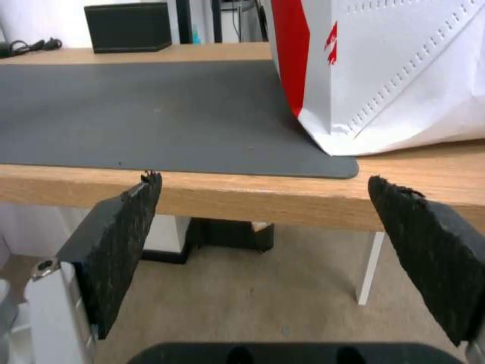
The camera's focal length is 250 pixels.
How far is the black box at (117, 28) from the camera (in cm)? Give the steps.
Real size ~ 23.1 cm
Edge pixels: (89, 30), (169, 25)
Apparent size = sqrt((169 - 89)**2 + (30 - 25)**2) = 80 px
Distance from the camera = focal length * real size / apparent size = 250 * 23.1 / 80 = 72.2 cm
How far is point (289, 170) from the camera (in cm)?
20.7
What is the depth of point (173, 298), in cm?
108.5
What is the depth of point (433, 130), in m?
0.20
